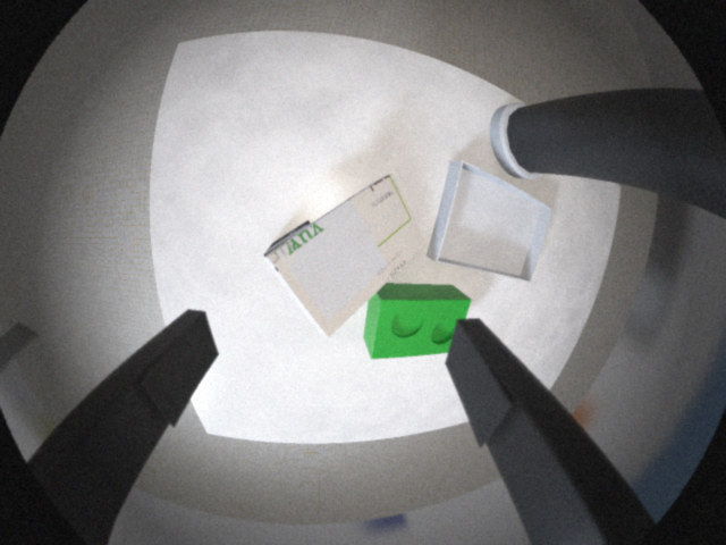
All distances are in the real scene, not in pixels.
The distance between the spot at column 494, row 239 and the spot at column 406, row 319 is 0.138 meters.
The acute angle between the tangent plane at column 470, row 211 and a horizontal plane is 0°.
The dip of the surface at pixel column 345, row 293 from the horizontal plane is 27°.
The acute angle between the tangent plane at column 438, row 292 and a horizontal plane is 90°.
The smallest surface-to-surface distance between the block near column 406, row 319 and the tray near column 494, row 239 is 0.025 meters.
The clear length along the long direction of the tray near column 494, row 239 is 0.147 meters.
